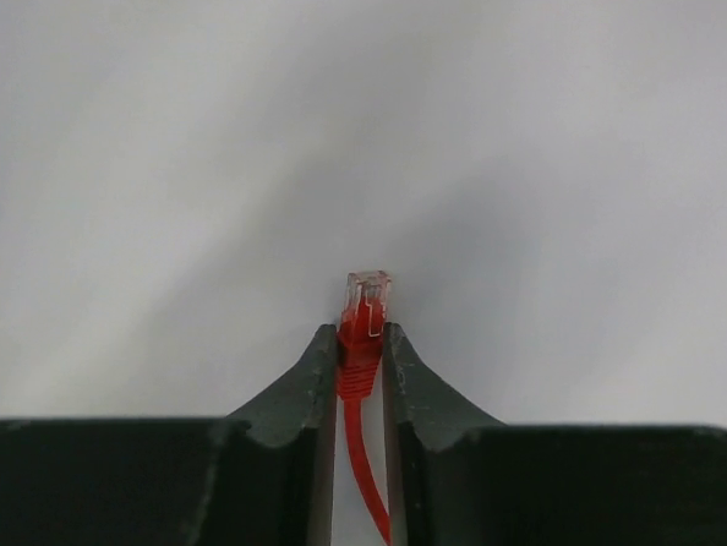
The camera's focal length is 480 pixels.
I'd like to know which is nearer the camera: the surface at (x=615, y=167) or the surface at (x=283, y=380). surface at (x=283, y=380)
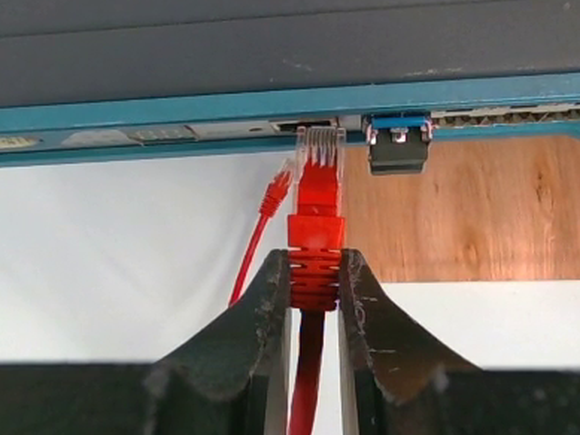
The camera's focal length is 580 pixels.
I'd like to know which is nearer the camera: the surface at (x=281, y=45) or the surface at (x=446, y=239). surface at (x=281, y=45)
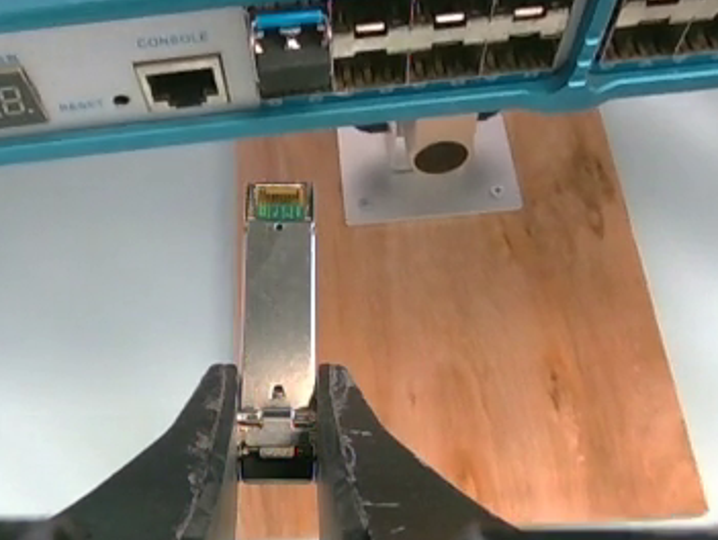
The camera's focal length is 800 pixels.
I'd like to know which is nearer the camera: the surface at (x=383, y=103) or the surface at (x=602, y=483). surface at (x=383, y=103)
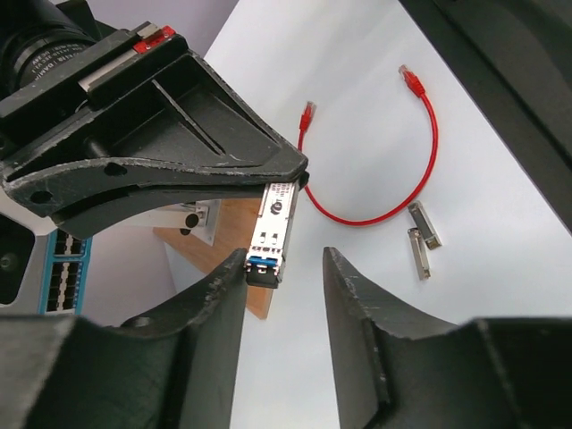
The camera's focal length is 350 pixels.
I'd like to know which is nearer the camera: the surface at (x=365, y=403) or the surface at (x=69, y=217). surface at (x=365, y=403)
